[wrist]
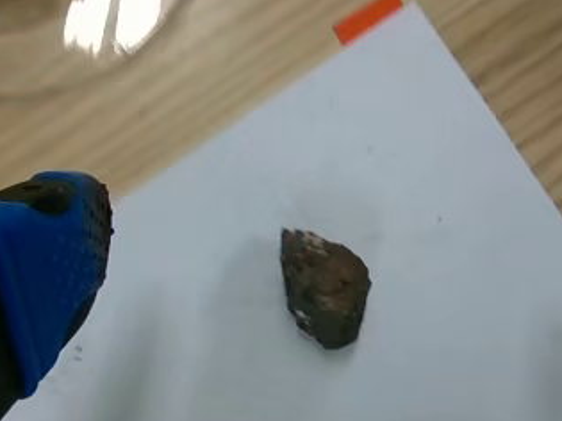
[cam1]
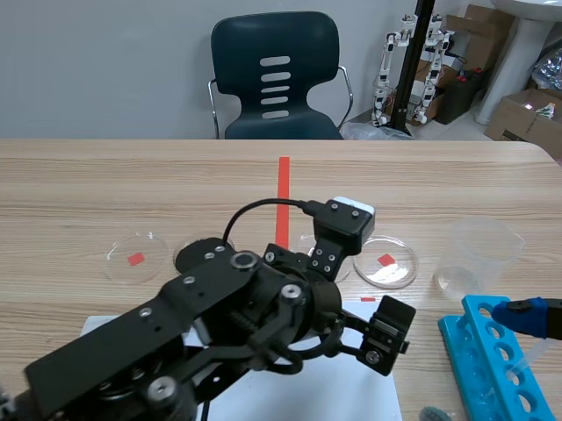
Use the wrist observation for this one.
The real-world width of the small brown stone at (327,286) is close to 1.8 cm.
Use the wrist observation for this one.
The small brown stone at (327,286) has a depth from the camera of 14.9 cm.
